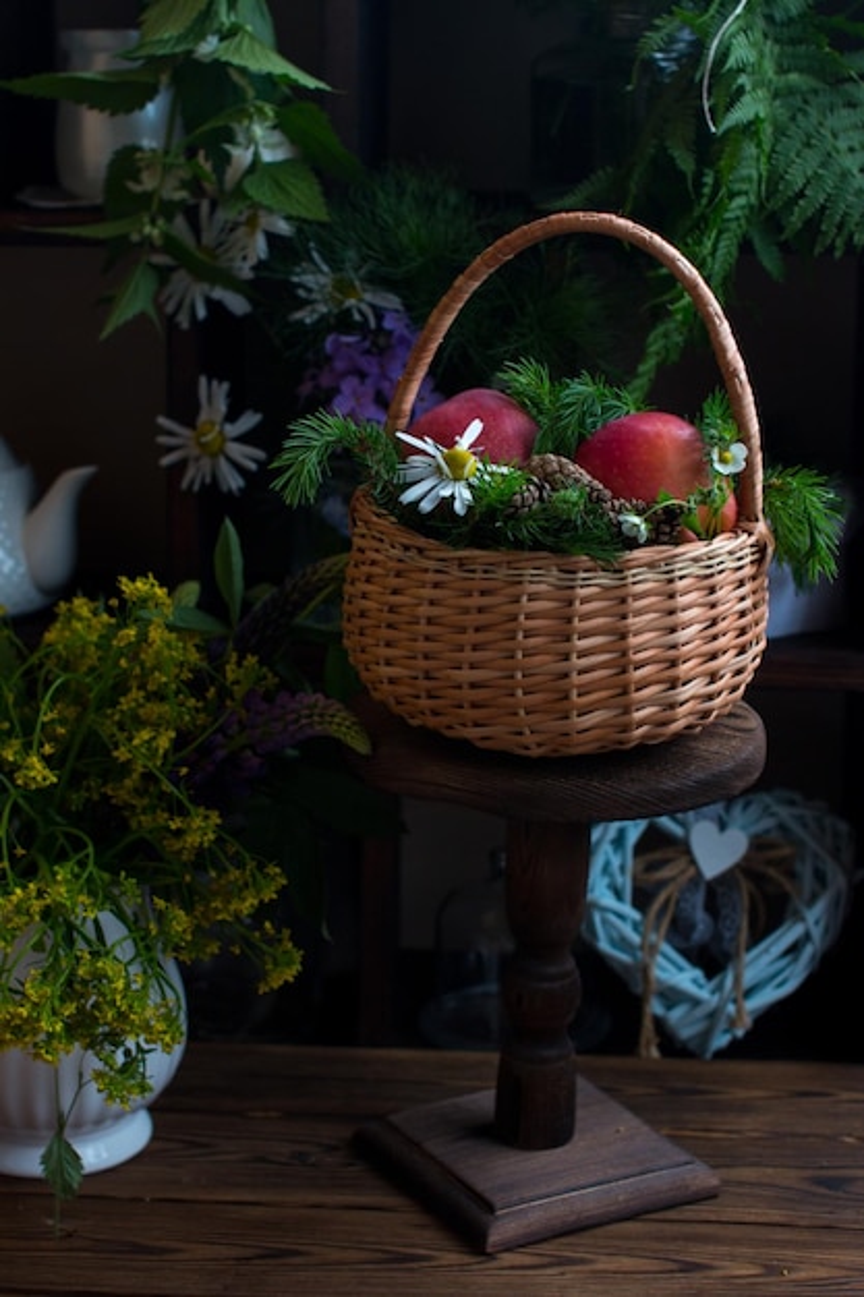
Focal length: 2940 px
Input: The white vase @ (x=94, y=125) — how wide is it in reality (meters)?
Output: 0.07 metres.
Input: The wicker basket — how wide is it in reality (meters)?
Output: 0.25 metres.
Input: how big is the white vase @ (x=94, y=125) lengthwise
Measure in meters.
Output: 0.12 metres.
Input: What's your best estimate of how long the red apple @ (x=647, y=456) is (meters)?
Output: 0.08 metres.
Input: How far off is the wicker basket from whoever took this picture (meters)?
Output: 1.67 metres.
